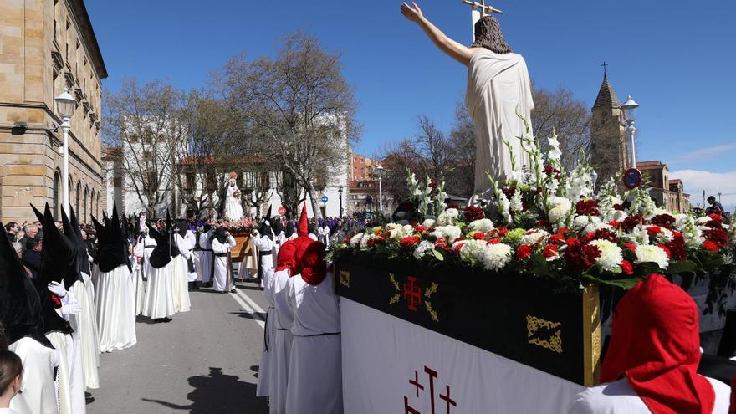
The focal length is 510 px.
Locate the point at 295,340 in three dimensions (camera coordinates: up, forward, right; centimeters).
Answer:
(-126, 483, -68)

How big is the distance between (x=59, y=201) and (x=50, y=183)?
355 cm

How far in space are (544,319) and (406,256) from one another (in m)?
1.30

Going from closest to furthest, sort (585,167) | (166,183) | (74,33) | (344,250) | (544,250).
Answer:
(544,250), (585,167), (344,250), (74,33), (166,183)

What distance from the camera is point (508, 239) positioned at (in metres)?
2.77

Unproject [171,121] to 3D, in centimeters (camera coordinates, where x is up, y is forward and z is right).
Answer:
(740, 4459, -1702)

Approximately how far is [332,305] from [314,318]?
20 cm

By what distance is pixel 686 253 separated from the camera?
250 cm

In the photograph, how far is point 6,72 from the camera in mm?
19828

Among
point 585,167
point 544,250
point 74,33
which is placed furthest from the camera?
point 74,33

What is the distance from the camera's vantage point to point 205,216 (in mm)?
54406

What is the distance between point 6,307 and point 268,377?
2.84 metres

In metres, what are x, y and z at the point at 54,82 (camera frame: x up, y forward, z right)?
(5.77, 23.81, -14.51)

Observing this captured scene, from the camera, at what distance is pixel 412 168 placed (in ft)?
126

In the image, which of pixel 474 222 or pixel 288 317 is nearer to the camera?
pixel 474 222

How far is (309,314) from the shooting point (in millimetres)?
4875

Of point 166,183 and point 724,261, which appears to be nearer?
point 724,261

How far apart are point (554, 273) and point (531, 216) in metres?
1.14

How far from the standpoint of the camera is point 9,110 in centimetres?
1978

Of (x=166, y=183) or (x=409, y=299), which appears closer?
(x=409, y=299)

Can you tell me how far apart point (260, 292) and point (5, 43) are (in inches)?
585

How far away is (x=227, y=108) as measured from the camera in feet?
111

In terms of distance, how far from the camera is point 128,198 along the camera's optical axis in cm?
6438
